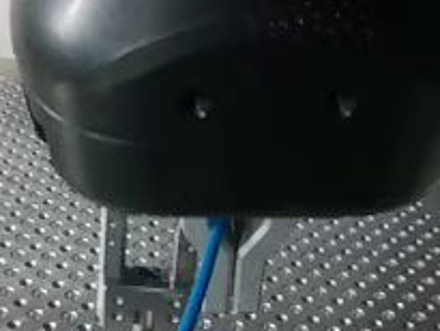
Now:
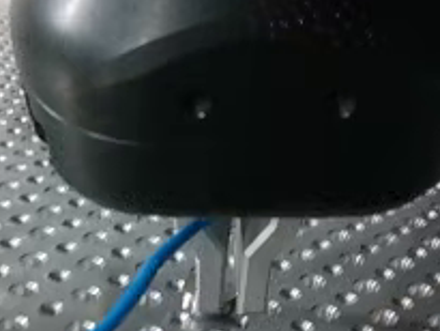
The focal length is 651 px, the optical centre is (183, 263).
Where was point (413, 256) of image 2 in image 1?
out of view
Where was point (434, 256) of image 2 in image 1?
out of view
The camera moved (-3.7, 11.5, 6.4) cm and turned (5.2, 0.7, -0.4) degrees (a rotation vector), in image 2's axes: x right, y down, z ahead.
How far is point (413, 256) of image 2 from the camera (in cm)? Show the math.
In image 1: out of view, so can't triangulate
Estimated depth ≈ 26.3 cm
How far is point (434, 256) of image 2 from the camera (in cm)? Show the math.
In image 1: out of view, so can't triangulate
Estimated depth ≈ 26.5 cm
